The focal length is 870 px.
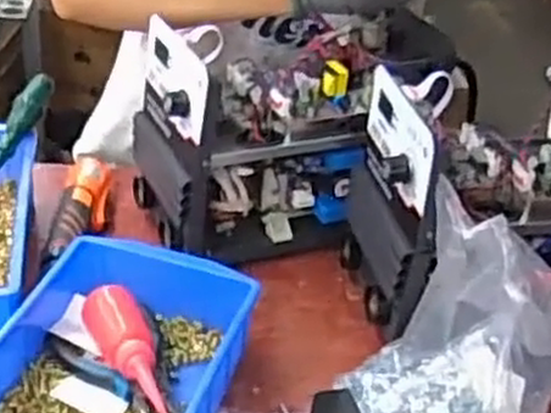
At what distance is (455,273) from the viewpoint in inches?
27.61

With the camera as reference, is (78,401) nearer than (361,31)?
Yes

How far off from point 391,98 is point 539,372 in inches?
10.79

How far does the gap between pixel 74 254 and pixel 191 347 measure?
0.137 meters

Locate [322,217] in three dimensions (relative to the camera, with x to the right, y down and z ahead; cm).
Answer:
(5.0, 1.2, 93.2)

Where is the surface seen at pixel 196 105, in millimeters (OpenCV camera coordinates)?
(-71, -91, 786)

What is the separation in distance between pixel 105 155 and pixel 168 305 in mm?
475

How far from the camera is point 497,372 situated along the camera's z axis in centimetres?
66.2

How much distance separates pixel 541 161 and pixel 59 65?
1718 mm

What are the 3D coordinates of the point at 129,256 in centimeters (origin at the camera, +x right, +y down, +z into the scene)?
(-13.4, 4.6, 79.0)

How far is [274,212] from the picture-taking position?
932mm

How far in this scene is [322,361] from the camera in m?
0.790

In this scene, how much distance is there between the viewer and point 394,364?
71.3cm

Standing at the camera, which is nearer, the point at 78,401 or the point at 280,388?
the point at 78,401

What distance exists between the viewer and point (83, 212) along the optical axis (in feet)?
2.933

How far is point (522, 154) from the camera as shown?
768 millimetres

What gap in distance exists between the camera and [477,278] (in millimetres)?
685

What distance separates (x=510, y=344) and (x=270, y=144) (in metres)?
0.314

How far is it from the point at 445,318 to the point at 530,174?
5.85 inches

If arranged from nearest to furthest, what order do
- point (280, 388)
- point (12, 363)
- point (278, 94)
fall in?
point (12, 363) → point (280, 388) → point (278, 94)

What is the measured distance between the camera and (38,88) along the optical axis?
925 mm

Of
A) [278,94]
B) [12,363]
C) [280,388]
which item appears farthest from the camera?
[278,94]

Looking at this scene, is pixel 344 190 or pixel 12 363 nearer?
pixel 12 363
